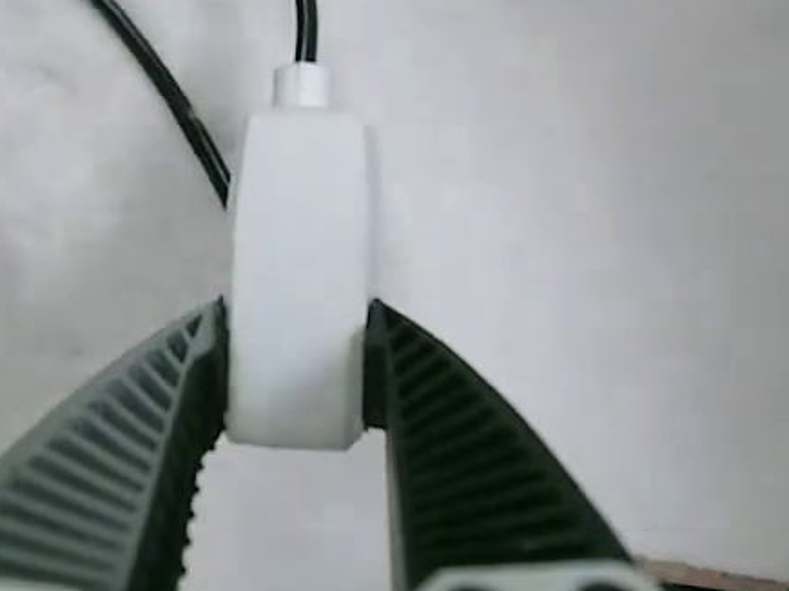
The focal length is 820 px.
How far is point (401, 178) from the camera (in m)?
0.17
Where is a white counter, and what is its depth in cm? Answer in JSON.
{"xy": [623, 111], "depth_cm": 16.3}
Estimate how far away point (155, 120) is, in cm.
17.0
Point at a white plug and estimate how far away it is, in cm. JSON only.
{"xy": [296, 220], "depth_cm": 12.3}
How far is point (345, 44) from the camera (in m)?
0.16
